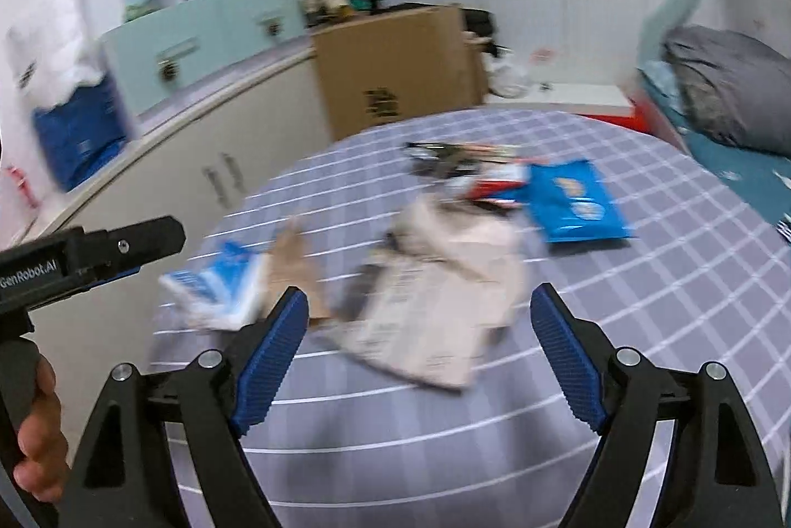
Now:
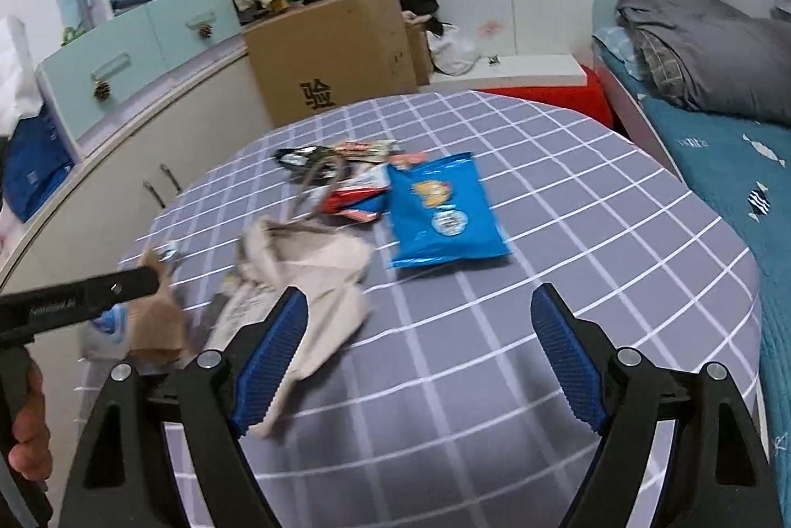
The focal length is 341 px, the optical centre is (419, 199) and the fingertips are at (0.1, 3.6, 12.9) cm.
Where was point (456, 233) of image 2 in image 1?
[596, 219]
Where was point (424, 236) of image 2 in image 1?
[568, 221]
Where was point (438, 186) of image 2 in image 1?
[574, 183]
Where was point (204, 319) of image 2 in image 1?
[352, 289]
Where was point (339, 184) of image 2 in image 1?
[478, 176]
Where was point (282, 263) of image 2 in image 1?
[447, 237]
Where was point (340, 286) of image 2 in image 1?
[501, 258]
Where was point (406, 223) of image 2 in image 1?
[549, 211]
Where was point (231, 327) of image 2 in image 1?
[396, 295]
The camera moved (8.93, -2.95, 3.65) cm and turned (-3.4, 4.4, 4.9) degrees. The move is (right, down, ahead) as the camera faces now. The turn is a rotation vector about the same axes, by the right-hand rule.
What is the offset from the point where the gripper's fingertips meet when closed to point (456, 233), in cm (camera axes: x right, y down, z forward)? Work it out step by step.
Same point in image 1: (596, 219)
Lens distortion: too large to triangulate
Depth: about 20.2 cm
Right of the camera = (x - centre x) * depth / focal length = (456 - 419) * 20.2 / 341 = 2.2 cm
Down from the camera = (y - centre y) * depth / focal length = (233 - 199) * 20.2 / 341 = 2.0 cm
Offset = (right, down, depth) - fingertips = (2.2, 2.0, 20.2) - (0.1, 3.6, 12.9) = (2.1, -1.6, 7.3) cm
If I closed now, would that point be between the fingertips? no
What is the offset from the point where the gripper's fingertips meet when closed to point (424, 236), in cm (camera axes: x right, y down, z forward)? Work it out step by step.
Same point in image 1: (568, 221)
Lens distortion: too large to triangulate
Depth: about 20.3 cm
Right of the camera = (x - centre x) * depth / focal length = (424 - 419) * 20.3 / 341 = 0.3 cm
Down from the camera = (y - centre y) * depth / focal length = (236 - 199) * 20.3 / 341 = 2.2 cm
Offset = (right, down, depth) - fingertips = (0.3, 2.2, 20.3) - (0.1, 3.6, 12.9) = (0.2, -1.4, 7.4) cm
If I closed now, would that point be between the fingertips? no
